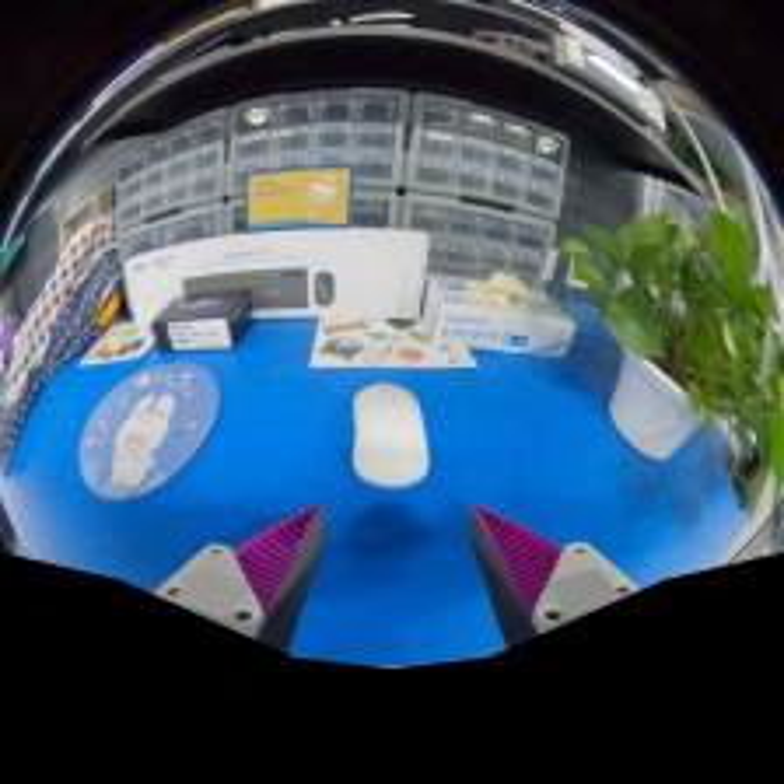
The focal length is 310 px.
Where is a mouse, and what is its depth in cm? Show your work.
Location: (390, 439)
Endpoints: (355, 435), (425, 435)
Size in pixels = 425 − 355 = 70 px
Actual size ≈ 5.7 cm
Depth = focal length × actual size / size in pixels = 310 × 5.7 / 70 = 25.2 cm
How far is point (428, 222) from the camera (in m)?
0.430
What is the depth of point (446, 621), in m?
0.154
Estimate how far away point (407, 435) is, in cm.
24.4
